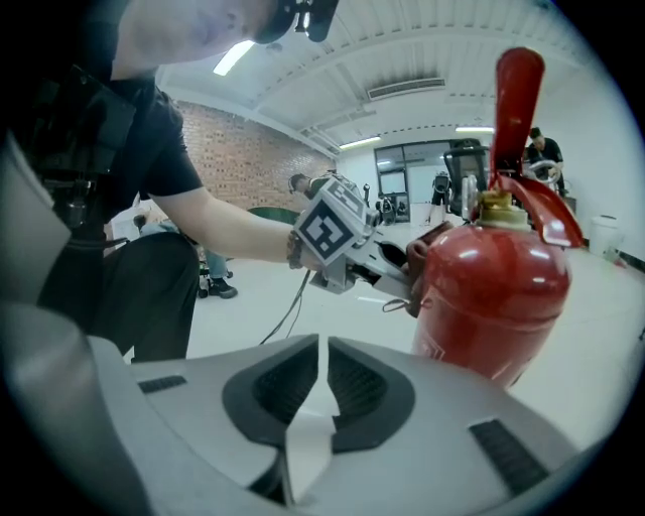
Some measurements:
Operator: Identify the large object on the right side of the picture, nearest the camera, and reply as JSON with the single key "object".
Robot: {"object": "red fire extinguisher"}
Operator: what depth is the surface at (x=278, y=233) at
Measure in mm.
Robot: 242
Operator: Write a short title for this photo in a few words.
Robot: Handheld gripper work in a bright room
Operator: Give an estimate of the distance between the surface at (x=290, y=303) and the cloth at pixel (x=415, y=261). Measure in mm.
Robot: 712
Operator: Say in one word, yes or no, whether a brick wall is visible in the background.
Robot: Yes
